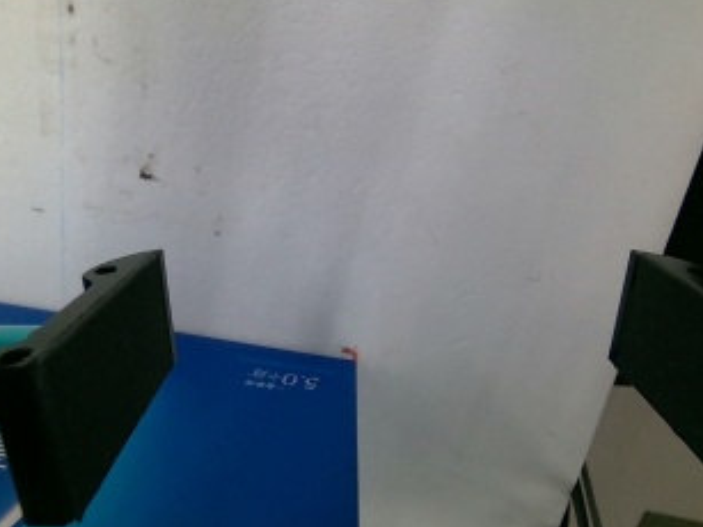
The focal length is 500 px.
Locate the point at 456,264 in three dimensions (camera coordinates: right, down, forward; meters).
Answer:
(0.053, 0.001, 0.251)

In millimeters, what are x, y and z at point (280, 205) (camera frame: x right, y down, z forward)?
(-34, -28, 240)

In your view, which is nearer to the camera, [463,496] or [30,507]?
[30,507]

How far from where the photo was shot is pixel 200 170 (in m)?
0.234

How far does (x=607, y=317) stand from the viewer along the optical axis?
0.262m

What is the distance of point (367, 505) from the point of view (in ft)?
0.978

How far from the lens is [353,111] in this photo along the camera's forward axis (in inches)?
8.93

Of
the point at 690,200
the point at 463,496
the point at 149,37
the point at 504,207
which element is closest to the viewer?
the point at 149,37

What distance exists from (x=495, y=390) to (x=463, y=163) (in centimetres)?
12.6

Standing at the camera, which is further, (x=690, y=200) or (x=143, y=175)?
(x=690, y=200)

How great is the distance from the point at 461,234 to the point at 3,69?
0.223 m

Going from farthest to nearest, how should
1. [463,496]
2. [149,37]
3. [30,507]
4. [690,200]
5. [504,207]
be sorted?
[690,200], [463,496], [504,207], [149,37], [30,507]

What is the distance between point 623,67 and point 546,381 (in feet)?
0.531

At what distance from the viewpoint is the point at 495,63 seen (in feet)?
0.726

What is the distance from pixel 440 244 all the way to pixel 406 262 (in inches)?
0.76

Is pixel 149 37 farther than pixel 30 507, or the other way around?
pixel 149 37

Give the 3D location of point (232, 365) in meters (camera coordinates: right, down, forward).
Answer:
(-0.058, 0.049, 0.240)

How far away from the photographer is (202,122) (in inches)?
8.94

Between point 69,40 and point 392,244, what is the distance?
0.563 ft

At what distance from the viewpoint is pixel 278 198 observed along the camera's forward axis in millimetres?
239

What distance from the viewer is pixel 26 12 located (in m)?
0.211

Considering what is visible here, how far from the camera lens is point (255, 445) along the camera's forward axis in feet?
0.626

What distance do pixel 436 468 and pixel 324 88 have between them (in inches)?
8.61
